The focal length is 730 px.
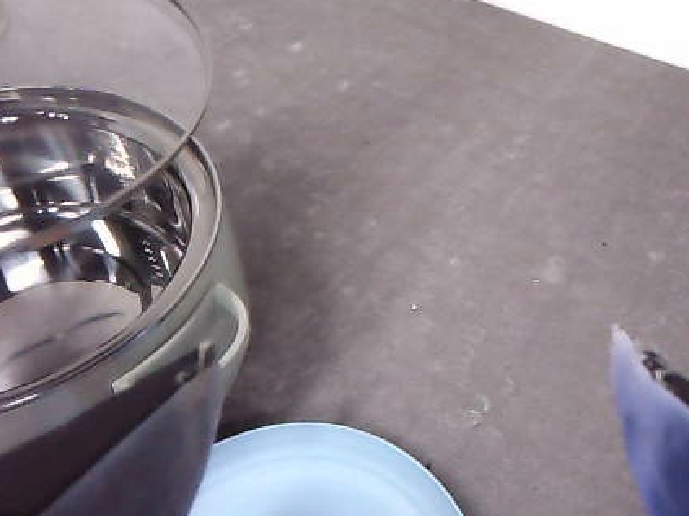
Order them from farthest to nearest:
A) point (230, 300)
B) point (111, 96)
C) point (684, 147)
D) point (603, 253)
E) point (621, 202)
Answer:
point (684, 147)
point (621, 202)
point (603, 253)
point (111, 96)
point (230, 300)

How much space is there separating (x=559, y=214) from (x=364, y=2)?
14.89 inches

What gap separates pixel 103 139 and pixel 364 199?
21.5cm

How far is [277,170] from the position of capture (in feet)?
2.071

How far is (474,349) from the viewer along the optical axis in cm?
50.6

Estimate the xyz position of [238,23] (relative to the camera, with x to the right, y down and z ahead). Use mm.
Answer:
(-112, -250, 788)

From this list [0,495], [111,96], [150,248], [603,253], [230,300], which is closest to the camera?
[0,495]

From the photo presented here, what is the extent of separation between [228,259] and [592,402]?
0.831 feet

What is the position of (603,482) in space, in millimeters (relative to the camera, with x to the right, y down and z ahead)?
(157, 137, 440)

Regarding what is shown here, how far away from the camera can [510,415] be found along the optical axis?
0.472m

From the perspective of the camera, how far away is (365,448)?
0.436 meters

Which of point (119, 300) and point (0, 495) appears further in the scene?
point (119, 300)

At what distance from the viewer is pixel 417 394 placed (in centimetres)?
48.4

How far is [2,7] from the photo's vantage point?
40.2 cm

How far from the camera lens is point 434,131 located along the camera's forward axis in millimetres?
667

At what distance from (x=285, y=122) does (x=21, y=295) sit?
0.266 metres

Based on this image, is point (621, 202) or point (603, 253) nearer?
point (603, 253)

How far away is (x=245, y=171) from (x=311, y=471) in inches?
11.05

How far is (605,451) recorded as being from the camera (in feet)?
1.486

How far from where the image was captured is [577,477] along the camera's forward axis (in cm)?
44.2

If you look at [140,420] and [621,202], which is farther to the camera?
[621,202]

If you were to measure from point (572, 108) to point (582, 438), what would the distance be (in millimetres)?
355

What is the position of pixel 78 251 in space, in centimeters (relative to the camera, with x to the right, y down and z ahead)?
(-17.7, -0.5, 51.8)
